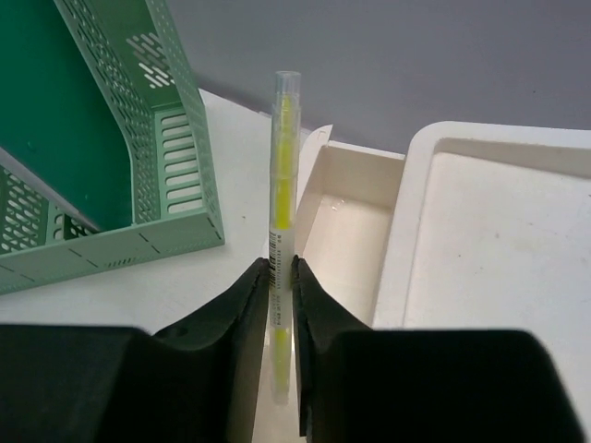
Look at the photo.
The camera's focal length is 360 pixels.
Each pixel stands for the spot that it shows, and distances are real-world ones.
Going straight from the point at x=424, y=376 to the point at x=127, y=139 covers 504 mm.
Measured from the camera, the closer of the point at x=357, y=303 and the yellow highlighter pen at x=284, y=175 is the yellow highlighter pen at x=284, y=175.
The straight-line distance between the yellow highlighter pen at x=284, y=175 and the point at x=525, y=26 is 303 mm.
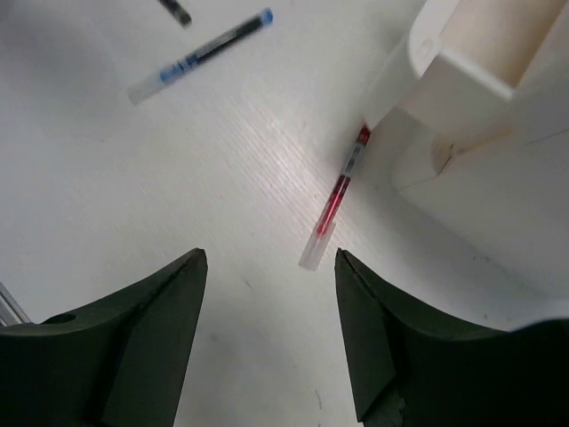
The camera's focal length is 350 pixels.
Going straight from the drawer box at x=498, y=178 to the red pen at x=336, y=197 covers 124 mm.
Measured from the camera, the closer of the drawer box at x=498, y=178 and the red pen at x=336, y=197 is the drawer box.
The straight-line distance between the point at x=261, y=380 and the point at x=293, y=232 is 125 mm.
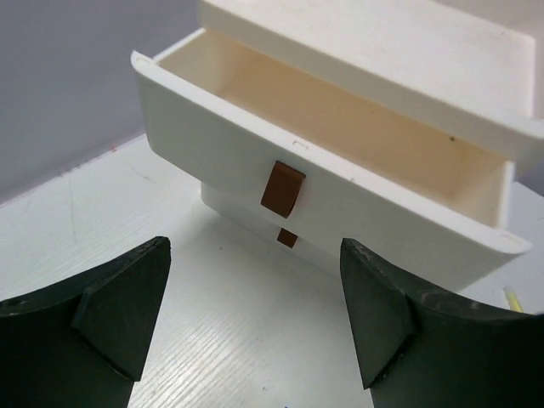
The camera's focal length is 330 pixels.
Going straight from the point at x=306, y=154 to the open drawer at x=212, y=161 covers 76 mm.
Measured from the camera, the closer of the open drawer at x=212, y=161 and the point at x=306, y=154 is the point at x=306, y=154.
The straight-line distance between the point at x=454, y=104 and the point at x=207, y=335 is 295 mm.
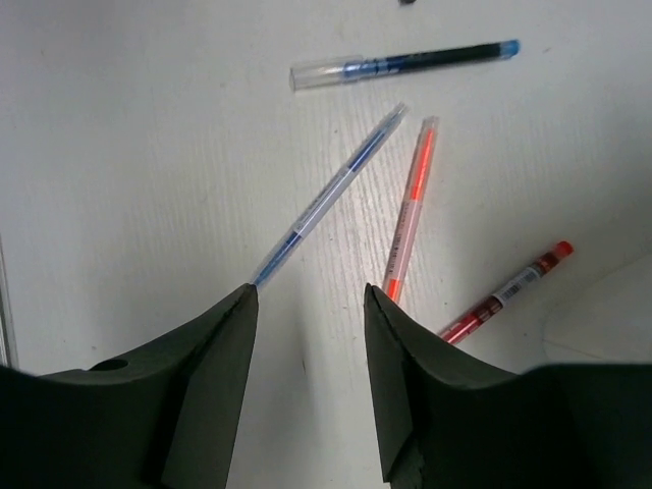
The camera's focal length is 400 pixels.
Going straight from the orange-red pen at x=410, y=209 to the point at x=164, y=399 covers 192 mm.
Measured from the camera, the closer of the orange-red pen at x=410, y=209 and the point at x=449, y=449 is the point at x=449, y=449.
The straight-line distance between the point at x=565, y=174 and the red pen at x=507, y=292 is 87 mm.
